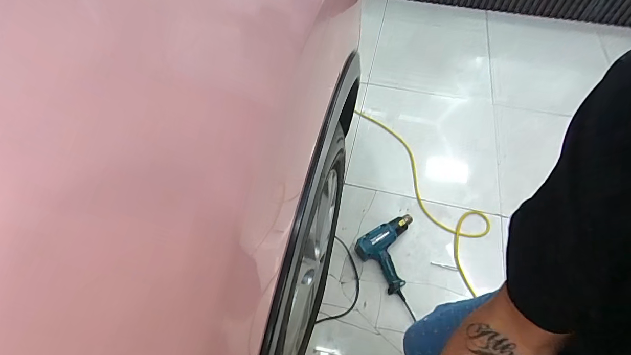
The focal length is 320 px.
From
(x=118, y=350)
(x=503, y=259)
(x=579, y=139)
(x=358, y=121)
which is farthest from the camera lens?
(x=358, y=121)

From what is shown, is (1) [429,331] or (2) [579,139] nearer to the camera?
(2) [579,139]

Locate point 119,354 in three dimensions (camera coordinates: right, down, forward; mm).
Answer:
(-393, 355, 644)

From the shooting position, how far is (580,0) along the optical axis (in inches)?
73.75

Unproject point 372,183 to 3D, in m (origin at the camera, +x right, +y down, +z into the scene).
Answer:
(0.239, 0.025, 1.354)

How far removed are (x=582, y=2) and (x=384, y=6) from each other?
1.136 m

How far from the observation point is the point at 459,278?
1.116 meters

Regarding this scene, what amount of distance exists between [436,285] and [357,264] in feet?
0.910

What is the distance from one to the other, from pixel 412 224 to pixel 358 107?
28.67 inches

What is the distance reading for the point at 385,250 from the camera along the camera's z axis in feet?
3.670

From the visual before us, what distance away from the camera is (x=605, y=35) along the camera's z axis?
1898mm

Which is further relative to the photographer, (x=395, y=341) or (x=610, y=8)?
(x=610, y=8)

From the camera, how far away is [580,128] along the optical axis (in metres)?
0.246

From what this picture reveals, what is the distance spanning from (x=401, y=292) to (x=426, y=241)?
0.215 m

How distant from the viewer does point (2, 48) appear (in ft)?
1.741

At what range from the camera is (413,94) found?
1695 millimetres

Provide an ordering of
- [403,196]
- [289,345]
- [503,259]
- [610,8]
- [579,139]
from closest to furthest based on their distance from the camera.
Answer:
1. [579,139]
2. [289,345]
3. [503,259]
4. [403,196]
5. [610,8]

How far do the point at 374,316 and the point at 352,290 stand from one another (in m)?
0.106

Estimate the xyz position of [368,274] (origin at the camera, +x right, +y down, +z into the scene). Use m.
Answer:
(0.188, 0.347, 1.140)

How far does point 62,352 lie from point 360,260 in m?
0.860

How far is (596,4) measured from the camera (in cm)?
186.2

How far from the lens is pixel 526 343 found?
305 millimetres

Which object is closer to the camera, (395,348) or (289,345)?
(289,345)
